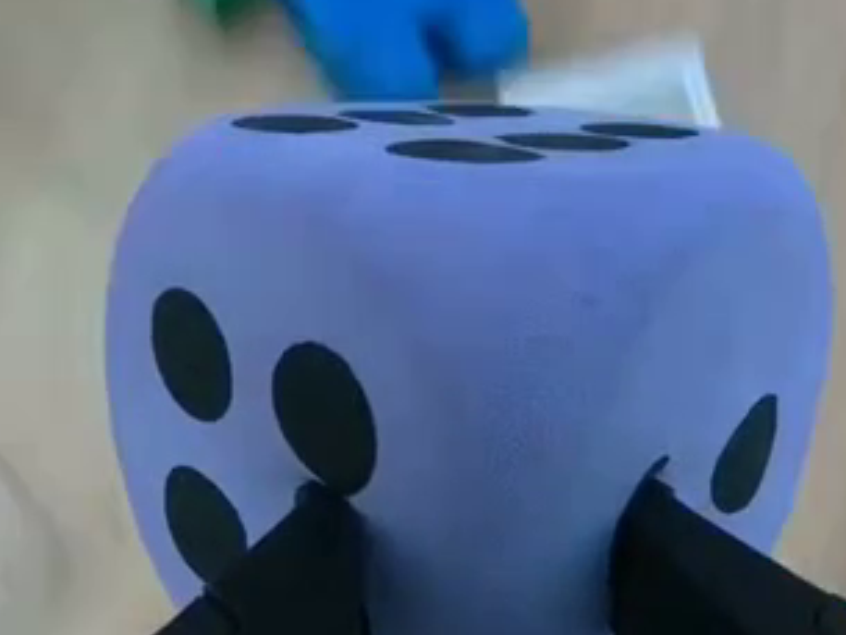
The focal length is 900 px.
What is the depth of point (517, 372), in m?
0.084
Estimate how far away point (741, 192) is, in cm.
10.3
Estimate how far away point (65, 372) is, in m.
0.260
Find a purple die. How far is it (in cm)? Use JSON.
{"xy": [461, 403], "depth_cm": 8.4}
